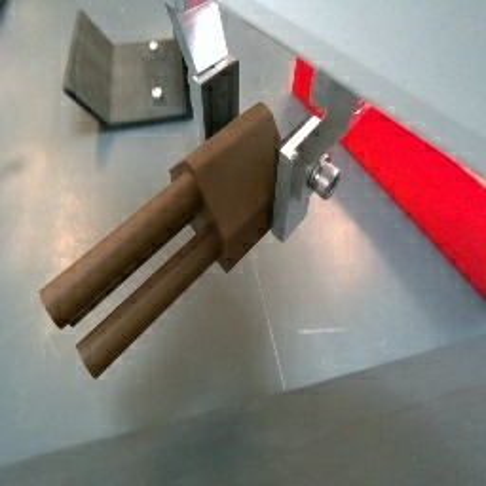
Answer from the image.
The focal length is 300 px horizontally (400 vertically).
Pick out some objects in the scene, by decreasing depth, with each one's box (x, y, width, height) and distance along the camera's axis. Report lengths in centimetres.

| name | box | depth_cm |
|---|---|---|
| gray metal angle bracket | [65, 11, 127, 116] | 30.0 |
| red bar | [292, 59, 194, 239] | 20.4 |

